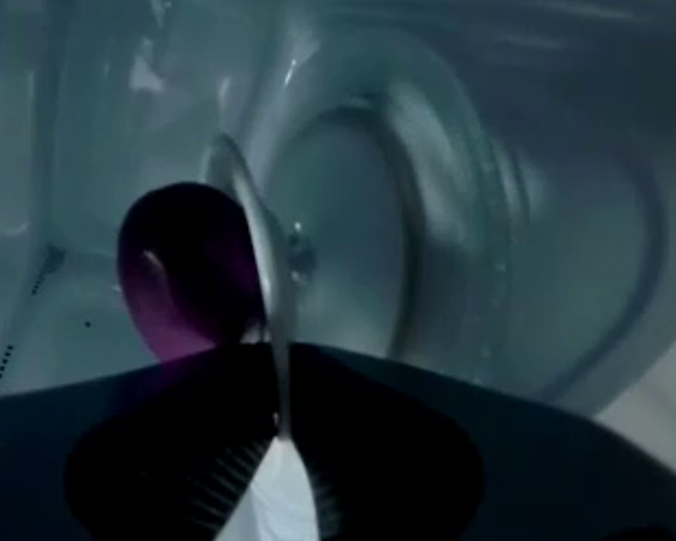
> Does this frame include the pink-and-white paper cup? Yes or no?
No.
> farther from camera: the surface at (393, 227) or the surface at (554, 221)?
The surface at (393, 227), I'd say.
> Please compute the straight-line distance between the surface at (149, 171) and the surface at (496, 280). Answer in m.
Looks like 0.250 m.
